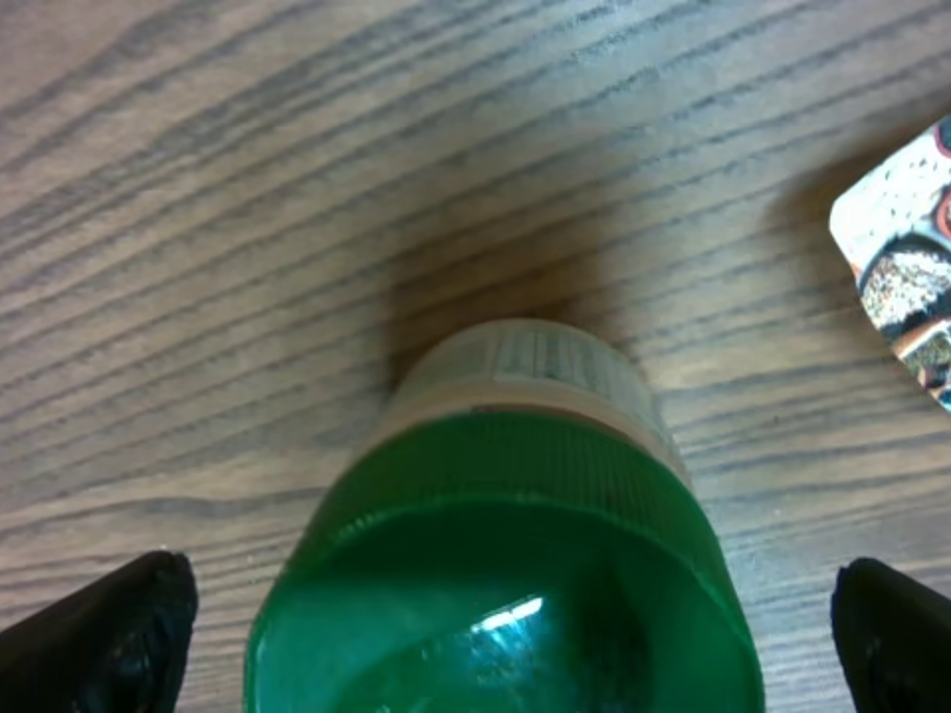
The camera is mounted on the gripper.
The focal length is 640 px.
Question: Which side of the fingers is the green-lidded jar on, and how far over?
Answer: Left: 0.1 in

